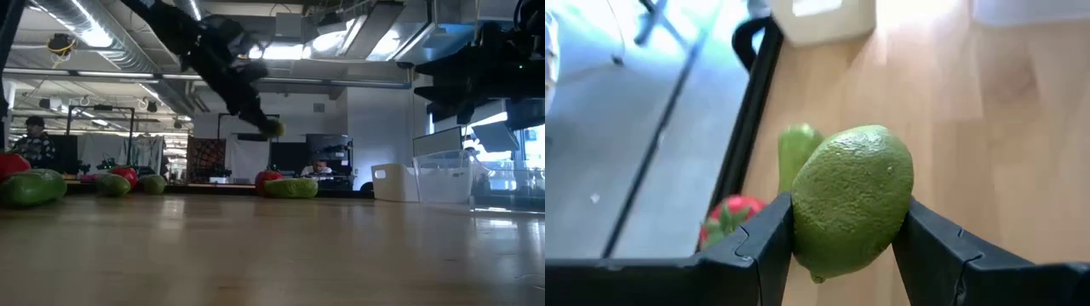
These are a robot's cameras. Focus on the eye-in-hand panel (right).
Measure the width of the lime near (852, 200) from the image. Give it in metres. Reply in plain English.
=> Edge to edge, the lime near (852, 200) spans 0.037m.
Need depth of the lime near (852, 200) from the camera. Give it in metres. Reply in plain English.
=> Along the camera's viewing axis, the lime near (852, 200) is 0.084m out.
